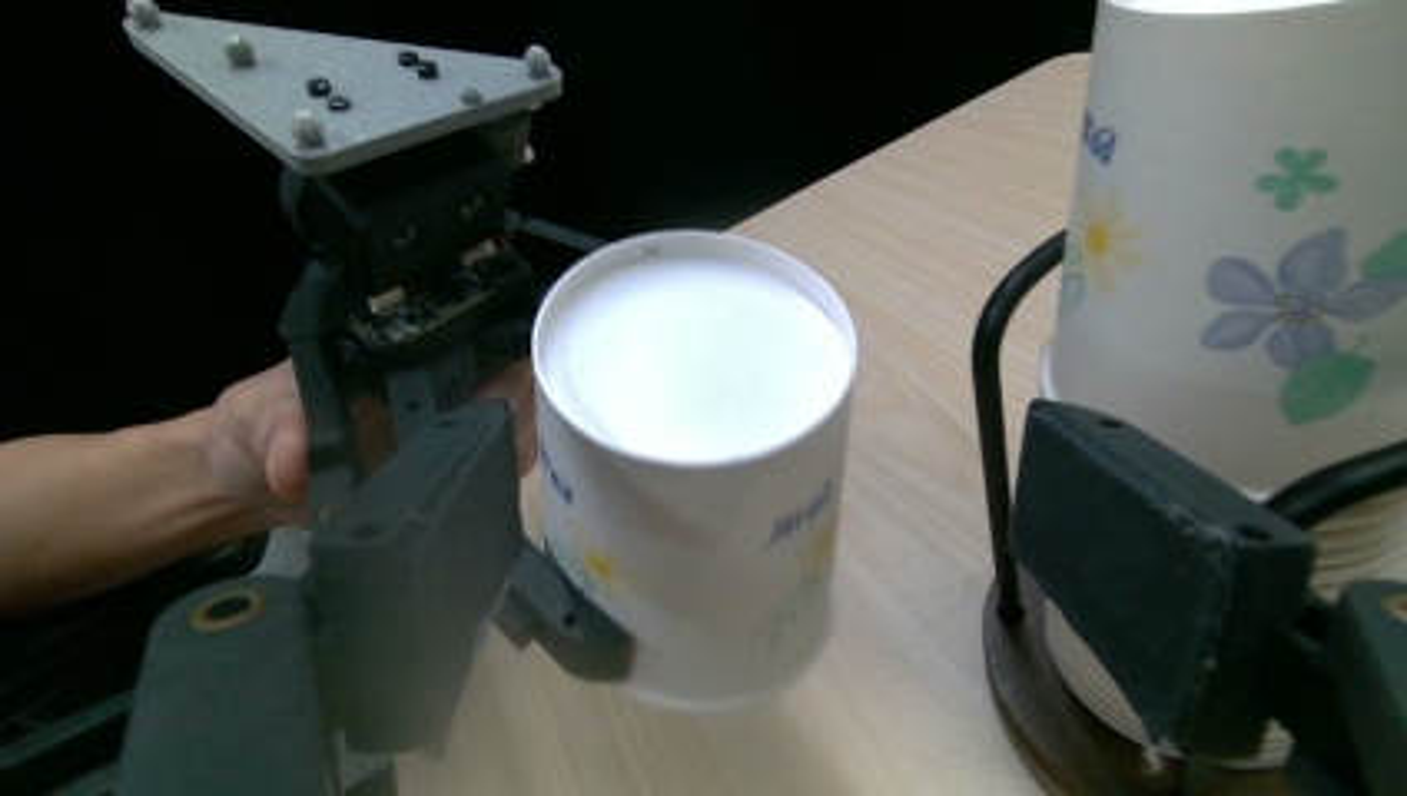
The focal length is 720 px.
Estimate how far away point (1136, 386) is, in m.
0.128
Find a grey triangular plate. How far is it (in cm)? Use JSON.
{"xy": [343, 77], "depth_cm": 15.1}
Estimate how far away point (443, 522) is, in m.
0.071
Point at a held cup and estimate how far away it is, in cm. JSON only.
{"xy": [695, 462], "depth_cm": 10.3}
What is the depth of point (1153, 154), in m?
0.109
